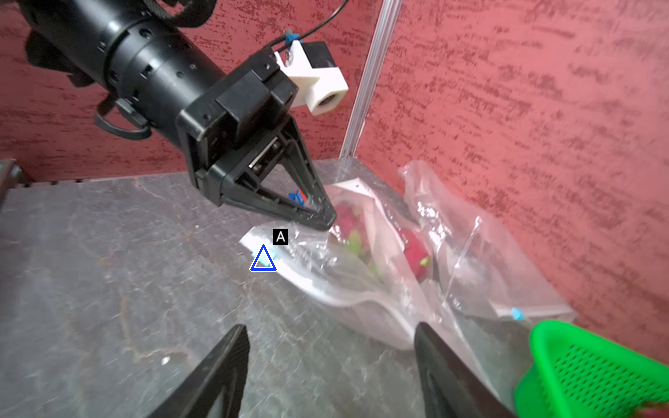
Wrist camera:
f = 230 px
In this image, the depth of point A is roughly 16.9 cm.
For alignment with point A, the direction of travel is left.
